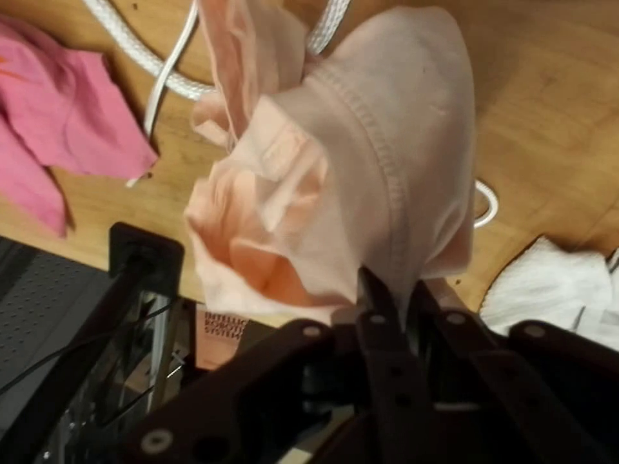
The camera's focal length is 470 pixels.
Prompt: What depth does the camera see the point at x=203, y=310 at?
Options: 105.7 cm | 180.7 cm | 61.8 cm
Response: 105.7 cm

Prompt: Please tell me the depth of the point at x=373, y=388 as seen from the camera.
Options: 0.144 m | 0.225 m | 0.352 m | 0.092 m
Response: 0.092 m

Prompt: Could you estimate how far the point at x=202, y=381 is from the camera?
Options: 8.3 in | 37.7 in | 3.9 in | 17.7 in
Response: 3.9 in

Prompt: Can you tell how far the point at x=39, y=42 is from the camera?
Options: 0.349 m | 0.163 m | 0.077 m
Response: 0.349 m

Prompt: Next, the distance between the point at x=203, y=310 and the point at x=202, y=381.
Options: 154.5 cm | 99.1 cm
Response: 99.1 cm

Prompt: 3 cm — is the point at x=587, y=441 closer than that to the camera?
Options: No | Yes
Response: No

